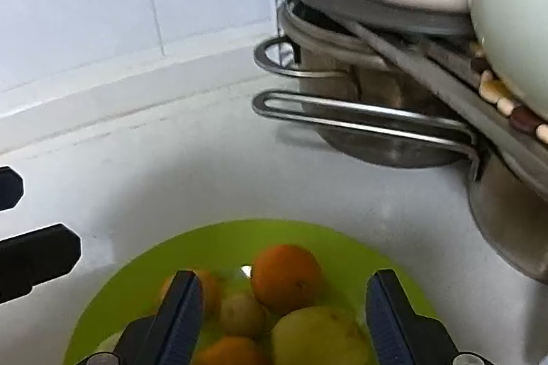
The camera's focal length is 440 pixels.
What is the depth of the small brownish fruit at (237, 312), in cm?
24.6
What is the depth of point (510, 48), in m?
0.171
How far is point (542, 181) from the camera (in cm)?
17.0
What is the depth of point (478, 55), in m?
0.233
